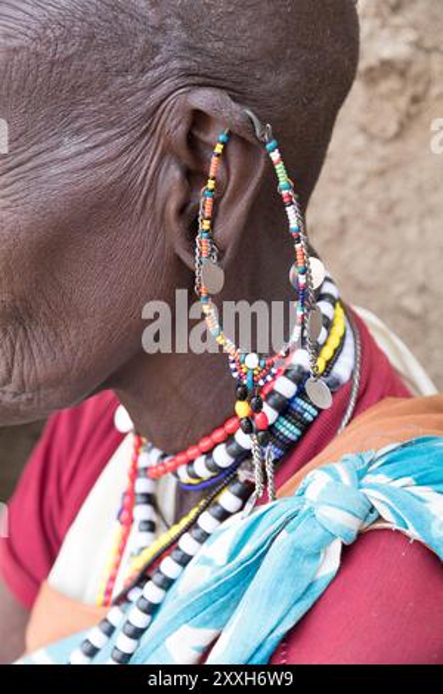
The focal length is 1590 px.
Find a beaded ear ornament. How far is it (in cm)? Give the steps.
Pixel: (304, 307)
Endpoints: (248, 112), (272, 493)
Size in the image = √((272 − 248)² + (493 − 112)²) = 382 px
Real size ≈ 14.0 cm
Depth = focal length × real size ÷ size in the image = 1590 × 14.0 ÷ 382 = 58.3 cm
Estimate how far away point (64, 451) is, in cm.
73.8
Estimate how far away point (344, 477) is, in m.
0.552
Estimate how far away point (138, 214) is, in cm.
57.5
